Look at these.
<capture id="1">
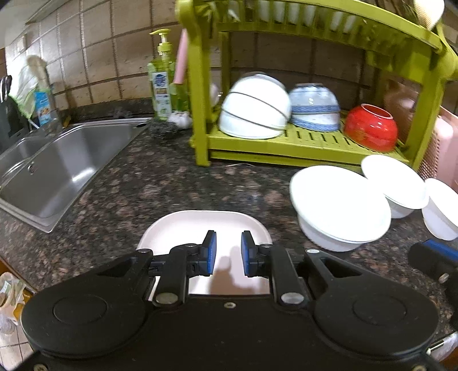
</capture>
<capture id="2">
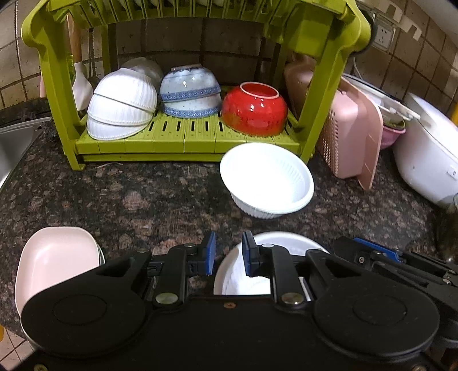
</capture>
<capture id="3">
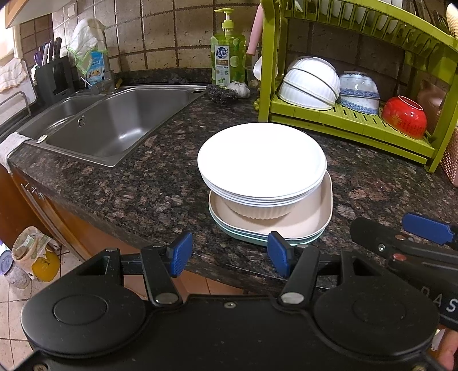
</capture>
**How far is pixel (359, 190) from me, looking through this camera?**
28.4 cm

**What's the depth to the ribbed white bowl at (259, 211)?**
18.8 cm

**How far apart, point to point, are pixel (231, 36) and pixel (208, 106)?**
22.9 cm

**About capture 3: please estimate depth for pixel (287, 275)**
9.4 cm

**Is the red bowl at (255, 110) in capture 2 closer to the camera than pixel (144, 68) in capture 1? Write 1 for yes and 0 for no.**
1

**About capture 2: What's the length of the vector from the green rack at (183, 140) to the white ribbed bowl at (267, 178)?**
14.1 cm

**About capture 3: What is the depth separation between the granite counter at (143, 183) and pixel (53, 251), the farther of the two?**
70.8 cm

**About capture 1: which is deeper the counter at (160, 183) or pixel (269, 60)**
Pixel (269, 60)

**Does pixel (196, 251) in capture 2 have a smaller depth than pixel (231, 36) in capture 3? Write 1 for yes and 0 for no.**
1

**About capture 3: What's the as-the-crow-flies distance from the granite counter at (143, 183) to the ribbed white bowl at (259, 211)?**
19.1 cm

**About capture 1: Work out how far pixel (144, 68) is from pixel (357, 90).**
63.9 cm

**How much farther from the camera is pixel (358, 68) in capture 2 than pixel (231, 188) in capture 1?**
17.3 cm

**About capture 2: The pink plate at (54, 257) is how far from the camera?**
19.0 cm

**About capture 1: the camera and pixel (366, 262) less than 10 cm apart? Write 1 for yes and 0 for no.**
0

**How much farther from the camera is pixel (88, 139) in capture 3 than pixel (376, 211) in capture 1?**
40.1 cm

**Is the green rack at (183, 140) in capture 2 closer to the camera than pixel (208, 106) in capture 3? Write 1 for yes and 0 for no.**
1

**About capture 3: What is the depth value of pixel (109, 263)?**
7.4 cm

